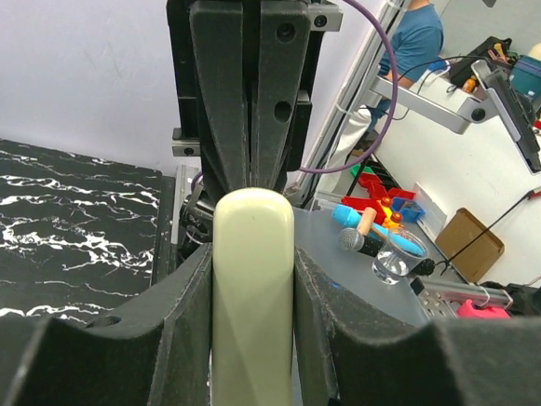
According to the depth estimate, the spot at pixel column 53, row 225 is five hundred fifty-four millimetres from the camera.
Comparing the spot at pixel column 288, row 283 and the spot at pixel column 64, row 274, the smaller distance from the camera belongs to the spot at pixel column 288, row 283.
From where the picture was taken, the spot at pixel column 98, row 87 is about six hundred eighty millimetres away.
